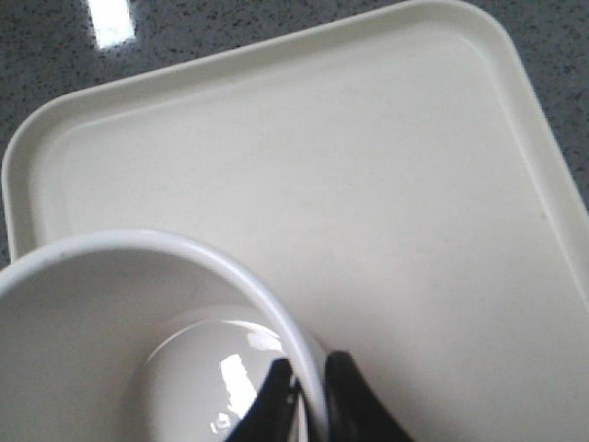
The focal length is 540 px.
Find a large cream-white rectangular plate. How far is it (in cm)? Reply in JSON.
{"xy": [370, 158], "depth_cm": 23.2}
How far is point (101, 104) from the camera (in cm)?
24.1
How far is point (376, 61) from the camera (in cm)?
24.4
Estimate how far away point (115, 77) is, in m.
0.254
